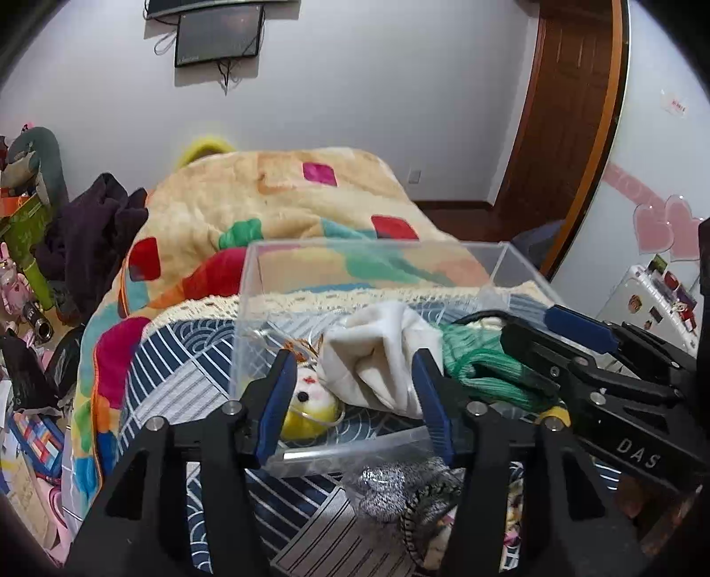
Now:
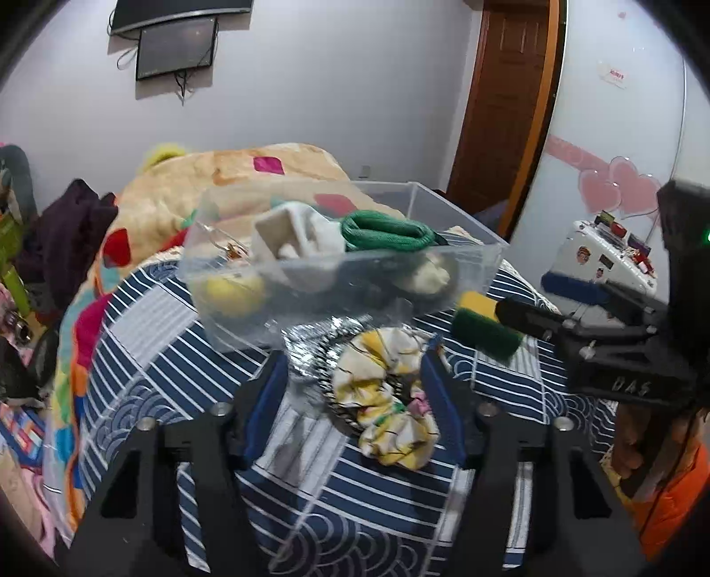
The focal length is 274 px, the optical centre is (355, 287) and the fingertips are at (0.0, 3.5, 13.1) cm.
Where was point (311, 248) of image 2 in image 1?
[404, 378]
